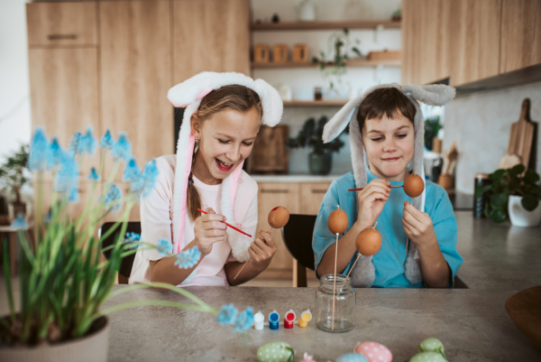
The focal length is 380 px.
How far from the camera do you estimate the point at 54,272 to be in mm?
506

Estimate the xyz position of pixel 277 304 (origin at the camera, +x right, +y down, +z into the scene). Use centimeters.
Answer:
(2, 31, 95)

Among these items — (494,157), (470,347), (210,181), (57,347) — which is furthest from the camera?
(494,157)

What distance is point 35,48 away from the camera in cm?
341

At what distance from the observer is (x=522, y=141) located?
7.04 feet

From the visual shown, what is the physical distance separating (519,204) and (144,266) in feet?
6.04

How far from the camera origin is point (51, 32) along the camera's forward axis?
11.2 ft

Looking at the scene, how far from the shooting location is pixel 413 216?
1095 mm

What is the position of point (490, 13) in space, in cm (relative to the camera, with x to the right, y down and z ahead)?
(109, -83, 189)

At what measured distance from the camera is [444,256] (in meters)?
1.23

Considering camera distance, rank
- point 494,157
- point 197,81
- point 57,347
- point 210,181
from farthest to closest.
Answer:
1. point 494,157
2. point 210,181
3. point 197,81
4. point 57,347

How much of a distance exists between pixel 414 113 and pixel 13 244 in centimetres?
369

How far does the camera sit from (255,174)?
3814 millimetres

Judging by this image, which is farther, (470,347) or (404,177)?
(404,177)

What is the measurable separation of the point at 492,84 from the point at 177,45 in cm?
250

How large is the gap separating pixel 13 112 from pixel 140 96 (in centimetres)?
174

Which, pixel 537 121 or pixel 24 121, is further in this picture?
pixel 24 121

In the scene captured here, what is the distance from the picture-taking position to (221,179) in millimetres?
1449

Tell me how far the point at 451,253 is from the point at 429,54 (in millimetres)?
1886

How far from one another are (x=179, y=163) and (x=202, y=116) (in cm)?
18

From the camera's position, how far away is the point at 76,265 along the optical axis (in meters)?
0.53

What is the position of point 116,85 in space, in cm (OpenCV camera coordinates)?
(-138, -86, 343)

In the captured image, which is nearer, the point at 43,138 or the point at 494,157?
the point at 43,138
